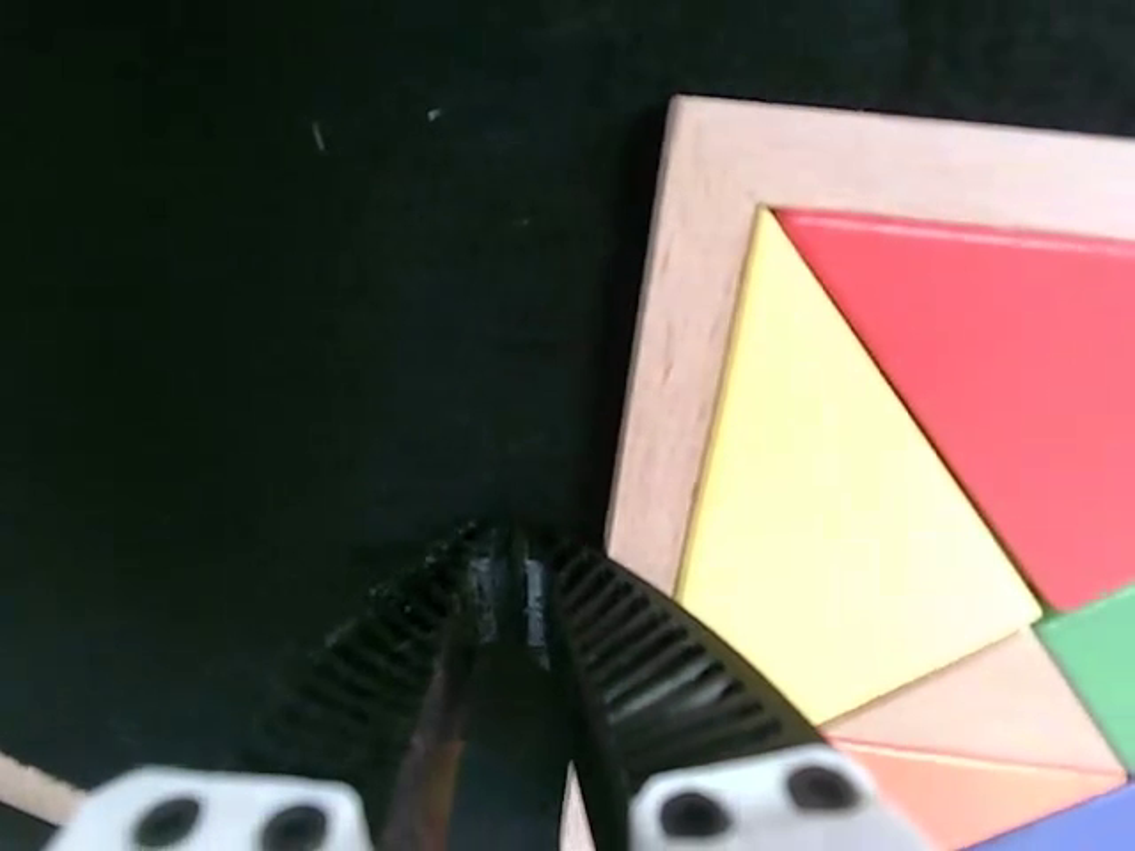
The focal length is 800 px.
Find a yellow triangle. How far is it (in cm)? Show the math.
Position in the image: (834, 515)
Edge pixels: (682, 564), (907, 409)
Size in pixels = √((907 − 682)² + (564 − 409)²) = 273 px
True size ≈ 3.8 cm
Depth = focal length × true size / size in pixels = 800 × 3.8 / 273 = 11.1 cm
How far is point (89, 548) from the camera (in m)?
0.13
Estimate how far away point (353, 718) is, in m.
0.09
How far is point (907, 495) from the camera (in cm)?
11.5
